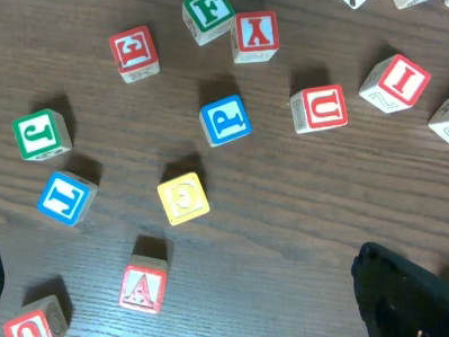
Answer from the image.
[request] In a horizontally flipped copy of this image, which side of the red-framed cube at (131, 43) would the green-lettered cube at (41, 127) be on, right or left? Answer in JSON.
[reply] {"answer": "right"}
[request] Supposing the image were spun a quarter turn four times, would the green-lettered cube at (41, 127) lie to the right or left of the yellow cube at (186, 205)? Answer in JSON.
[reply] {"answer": "left"}
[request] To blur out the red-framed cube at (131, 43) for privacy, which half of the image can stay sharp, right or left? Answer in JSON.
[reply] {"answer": "right"}
